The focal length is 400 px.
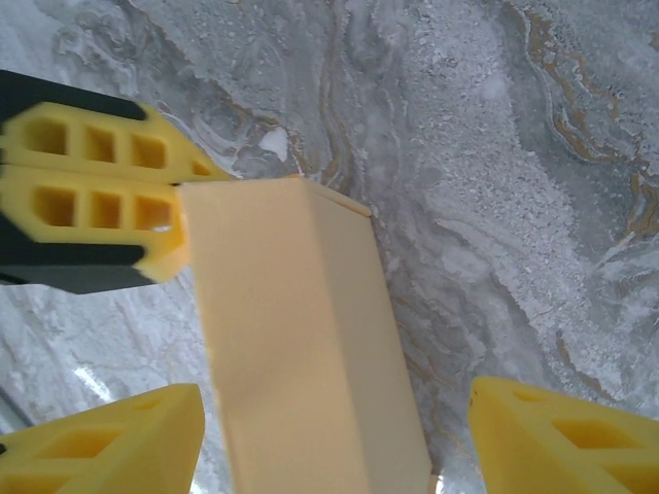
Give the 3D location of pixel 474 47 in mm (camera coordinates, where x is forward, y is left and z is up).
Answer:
(211, -76, 106)

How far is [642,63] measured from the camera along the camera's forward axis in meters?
0.186

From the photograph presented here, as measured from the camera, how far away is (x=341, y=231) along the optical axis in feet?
0.504

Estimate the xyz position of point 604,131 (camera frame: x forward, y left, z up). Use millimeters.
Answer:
(190, -131, 56)

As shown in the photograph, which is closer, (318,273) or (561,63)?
(318,273)

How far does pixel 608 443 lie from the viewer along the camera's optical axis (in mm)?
69

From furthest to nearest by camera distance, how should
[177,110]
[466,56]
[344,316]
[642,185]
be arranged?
[177,110] → [466,56] → [642,185] → [344,316]

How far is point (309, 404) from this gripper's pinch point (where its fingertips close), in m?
0.021

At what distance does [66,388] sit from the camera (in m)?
0.310

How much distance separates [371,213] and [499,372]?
0.352 ft

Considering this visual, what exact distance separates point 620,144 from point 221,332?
0.649ft

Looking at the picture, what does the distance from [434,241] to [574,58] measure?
0.112 metres

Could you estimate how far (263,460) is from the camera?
10.5cm

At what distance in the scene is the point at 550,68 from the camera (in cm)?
19.9

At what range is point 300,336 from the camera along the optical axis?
0.114 metres

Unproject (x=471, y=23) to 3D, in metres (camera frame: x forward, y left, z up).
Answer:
(0.212, -0.075, 0.120)

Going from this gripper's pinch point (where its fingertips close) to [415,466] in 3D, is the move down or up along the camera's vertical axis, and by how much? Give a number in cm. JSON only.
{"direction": "down", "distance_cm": 6.4}

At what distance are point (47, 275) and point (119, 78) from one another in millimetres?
246

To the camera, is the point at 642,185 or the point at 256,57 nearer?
the point at 642,185

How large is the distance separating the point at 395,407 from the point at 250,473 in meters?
0.084

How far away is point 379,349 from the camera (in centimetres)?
16.8

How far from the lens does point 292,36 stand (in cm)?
24.8

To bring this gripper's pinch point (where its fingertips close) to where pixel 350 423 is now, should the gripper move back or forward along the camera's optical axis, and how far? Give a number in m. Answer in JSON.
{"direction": "forward", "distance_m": 0.020}

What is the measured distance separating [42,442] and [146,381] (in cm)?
24.1

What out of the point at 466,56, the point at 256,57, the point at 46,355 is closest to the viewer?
the point at 466,56

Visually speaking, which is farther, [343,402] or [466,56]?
[466,56]

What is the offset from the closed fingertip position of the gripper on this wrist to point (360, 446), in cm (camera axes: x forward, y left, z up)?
(2.0, -0.7, -2.1)
